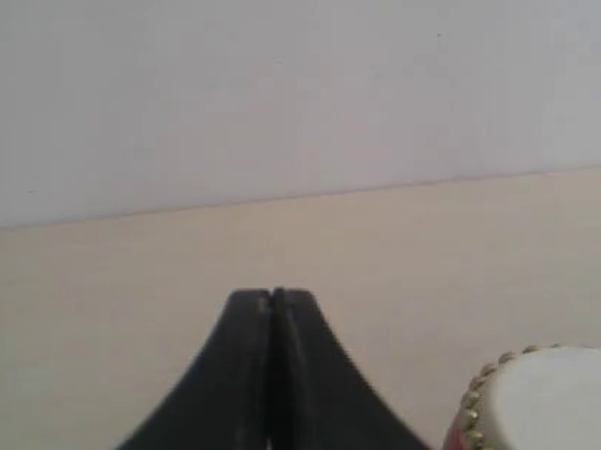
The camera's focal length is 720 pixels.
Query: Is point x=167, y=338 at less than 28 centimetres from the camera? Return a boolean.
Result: False
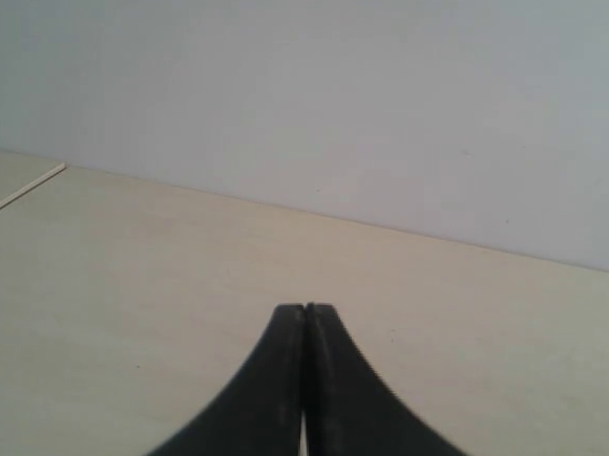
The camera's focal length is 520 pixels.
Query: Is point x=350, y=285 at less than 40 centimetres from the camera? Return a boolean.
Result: False
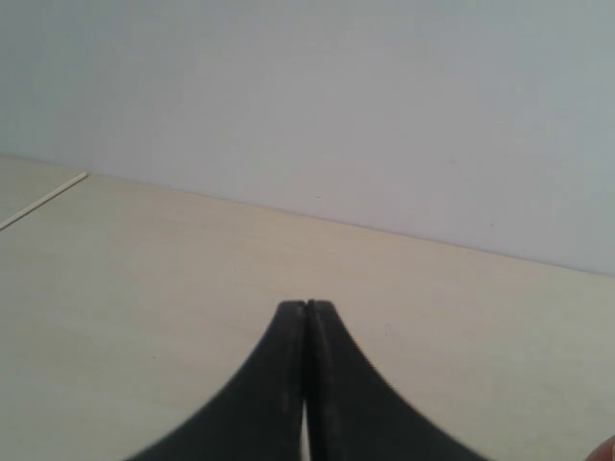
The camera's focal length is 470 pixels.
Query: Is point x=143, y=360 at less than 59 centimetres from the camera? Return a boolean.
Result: True
